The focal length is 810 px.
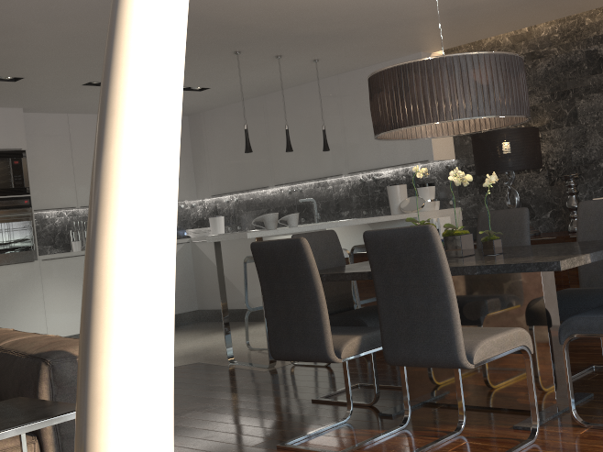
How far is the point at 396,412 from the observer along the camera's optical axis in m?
4.11

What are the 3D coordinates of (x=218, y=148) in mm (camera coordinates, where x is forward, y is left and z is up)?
(9760, 979, 922)

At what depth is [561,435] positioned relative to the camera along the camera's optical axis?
3.37 metres

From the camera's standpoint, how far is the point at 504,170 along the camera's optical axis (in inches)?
262

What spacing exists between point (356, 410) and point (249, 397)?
0.94m

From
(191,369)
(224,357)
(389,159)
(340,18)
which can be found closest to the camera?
(340,18)

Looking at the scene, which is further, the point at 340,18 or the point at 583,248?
the point at 340,18

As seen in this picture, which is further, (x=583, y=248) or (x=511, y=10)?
(x=511, y=10)

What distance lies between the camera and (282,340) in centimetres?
372

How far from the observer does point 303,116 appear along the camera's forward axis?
8679mm

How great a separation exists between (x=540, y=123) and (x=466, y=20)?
127 centimetres

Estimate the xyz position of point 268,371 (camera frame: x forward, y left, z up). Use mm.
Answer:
(5842, 233, -1038)

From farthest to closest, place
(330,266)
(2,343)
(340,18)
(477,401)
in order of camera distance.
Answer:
(340,18) > (330,266) > (477,401) > (2,343)

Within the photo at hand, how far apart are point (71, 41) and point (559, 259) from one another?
4100mm

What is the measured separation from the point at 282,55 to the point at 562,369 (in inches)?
166

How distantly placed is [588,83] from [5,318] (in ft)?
19.3

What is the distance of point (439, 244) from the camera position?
300 cm

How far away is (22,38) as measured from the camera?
18.7 ft

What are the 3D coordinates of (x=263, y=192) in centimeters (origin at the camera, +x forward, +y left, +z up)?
(974, 45, 41)

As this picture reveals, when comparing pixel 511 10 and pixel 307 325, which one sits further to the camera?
pixel 511 10

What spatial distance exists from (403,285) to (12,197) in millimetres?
6104

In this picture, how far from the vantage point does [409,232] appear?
3.07m

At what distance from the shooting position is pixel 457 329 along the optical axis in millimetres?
3022
